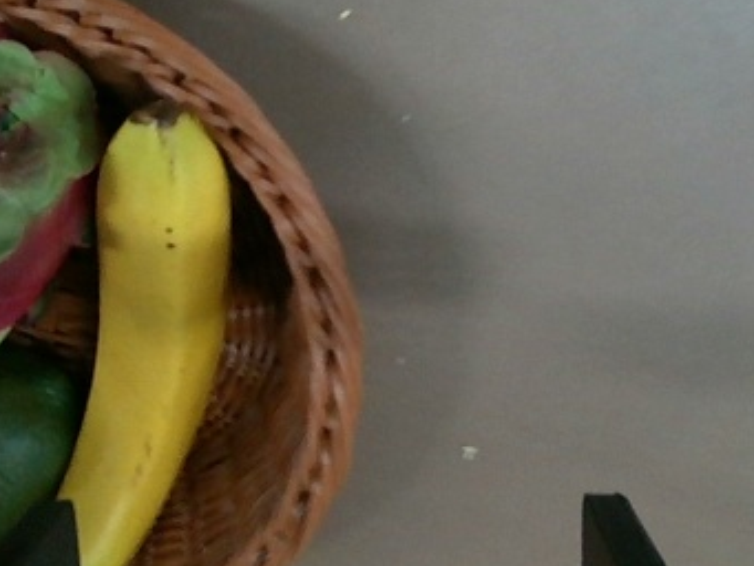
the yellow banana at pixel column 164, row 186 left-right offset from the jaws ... 47 millimetres left
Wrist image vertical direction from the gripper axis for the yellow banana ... up
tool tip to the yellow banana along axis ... 67 millimetres
